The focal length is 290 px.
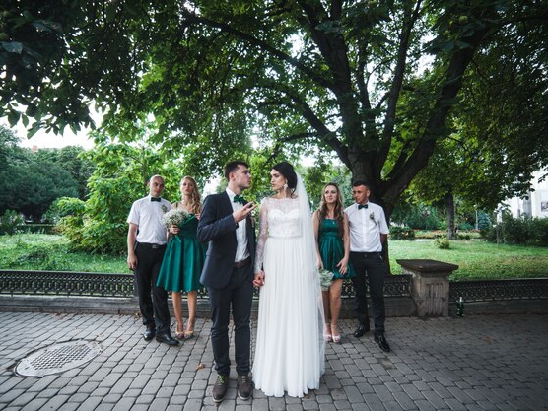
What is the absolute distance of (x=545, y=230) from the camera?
22.5 metres

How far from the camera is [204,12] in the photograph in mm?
7115

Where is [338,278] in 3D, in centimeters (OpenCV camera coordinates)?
(112, 126, 509)

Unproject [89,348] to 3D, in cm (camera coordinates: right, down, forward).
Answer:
(-287, 222, 458)

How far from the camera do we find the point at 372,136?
19.3 feet

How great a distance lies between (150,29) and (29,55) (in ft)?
12.3

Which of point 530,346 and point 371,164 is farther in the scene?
point 371,164

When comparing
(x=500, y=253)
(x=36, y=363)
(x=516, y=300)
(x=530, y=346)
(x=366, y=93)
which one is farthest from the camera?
(x=500, y=253)

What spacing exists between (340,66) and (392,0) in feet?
10.9

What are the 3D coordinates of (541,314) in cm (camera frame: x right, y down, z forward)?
(591, 242, 647)

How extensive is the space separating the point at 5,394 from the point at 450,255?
18.5m

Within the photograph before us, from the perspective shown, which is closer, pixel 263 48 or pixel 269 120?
pixel 263 48

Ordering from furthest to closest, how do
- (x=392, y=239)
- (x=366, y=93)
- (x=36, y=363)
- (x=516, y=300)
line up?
(x=392, y=239) > (x=366, y=93) > (x=516, y=300) > (x=36, y=363)

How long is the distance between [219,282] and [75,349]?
300cm

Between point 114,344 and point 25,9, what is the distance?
4572mm

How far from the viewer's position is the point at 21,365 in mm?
4043

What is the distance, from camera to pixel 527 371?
405cm

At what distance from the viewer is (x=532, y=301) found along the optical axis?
260 inches

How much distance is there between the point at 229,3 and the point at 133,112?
3.44 meters

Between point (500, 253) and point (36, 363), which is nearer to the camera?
point (36, 363)

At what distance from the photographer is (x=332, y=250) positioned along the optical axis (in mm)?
5192

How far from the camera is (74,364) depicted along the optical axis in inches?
161

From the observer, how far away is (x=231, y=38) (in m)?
7.41
